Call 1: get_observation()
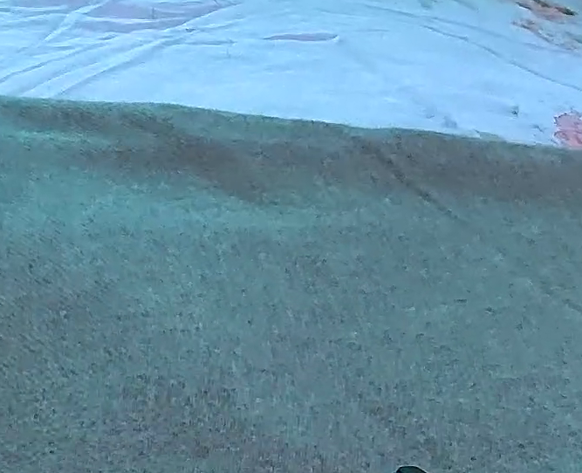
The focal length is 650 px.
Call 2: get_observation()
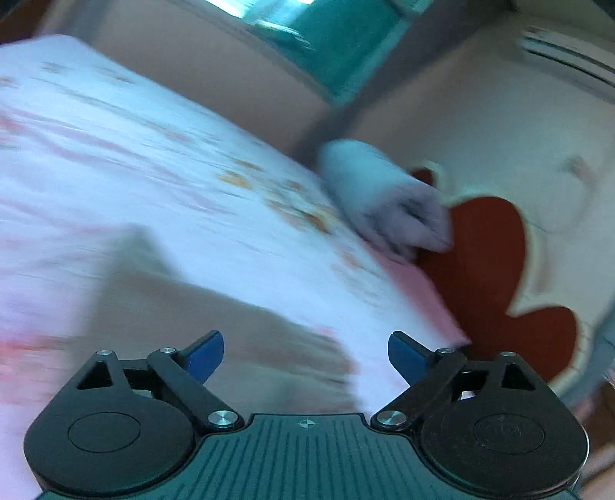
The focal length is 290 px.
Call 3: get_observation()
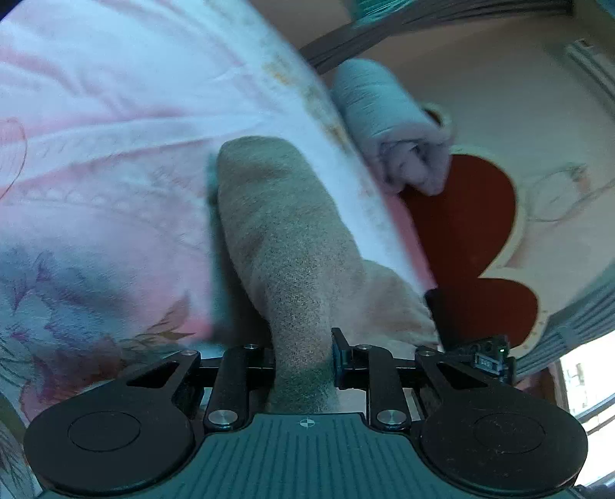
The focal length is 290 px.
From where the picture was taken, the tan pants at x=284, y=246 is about 131 mm away.
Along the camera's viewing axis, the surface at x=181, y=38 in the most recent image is 210 mm out.
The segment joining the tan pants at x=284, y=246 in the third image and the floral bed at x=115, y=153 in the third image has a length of 97 mm.
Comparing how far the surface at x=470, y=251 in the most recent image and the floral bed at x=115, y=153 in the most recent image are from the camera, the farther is the surface at x=470, y=251 in the most recent image.
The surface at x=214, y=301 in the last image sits 136 mm from the camera.
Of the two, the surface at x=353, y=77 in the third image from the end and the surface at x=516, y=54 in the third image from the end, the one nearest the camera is the surface at x=353, y=77 in the third image from the end.
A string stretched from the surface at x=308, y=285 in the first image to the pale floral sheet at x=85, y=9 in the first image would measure 358 mm.
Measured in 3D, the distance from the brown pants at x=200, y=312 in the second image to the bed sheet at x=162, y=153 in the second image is 380 mm.
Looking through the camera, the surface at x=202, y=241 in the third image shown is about 143 mm away.
